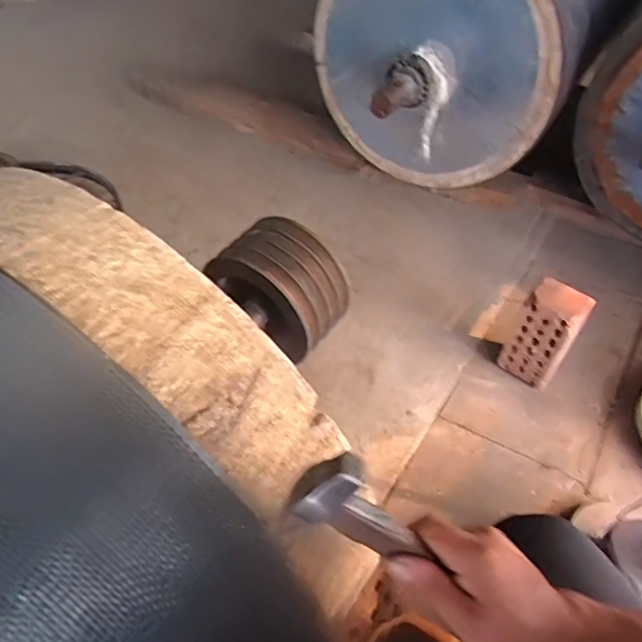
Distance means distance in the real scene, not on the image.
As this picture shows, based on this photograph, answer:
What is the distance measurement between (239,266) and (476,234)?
951mm

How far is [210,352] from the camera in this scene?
0.400 meters

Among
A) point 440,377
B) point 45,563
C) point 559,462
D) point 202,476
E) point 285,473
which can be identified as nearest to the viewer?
point 45,563

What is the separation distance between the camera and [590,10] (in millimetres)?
1104

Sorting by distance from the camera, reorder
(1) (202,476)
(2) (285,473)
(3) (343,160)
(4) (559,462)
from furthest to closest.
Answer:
(3) (343,160)
(4) (559,462)
(2) (285,473)
(1) (202,476)

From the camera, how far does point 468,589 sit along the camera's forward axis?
0.369 metres

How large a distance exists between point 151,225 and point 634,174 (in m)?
1.206

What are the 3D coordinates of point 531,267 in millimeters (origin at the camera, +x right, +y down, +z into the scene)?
(496, -126, 1286)

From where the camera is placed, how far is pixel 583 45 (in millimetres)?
1095

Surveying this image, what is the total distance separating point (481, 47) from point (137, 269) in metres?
1.031

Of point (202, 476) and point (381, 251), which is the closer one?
point (202, 476)

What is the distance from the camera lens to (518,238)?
1436 mm

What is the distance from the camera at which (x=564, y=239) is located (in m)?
1.384

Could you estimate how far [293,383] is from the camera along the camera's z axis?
42.9cm

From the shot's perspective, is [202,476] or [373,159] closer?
[202,476]

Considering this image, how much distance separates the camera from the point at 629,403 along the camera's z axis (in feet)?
3.651

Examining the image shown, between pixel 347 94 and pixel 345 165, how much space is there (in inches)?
11.97

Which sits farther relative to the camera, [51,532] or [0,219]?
[0,219]

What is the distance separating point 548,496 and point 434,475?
0.201 meters

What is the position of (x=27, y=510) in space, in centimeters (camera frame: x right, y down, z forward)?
(-17.1, 11.0, 31.8)

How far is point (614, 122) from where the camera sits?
1191 mm

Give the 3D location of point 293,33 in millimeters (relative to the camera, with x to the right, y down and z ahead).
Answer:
(-92, -971, 1847)

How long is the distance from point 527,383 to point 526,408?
63mm
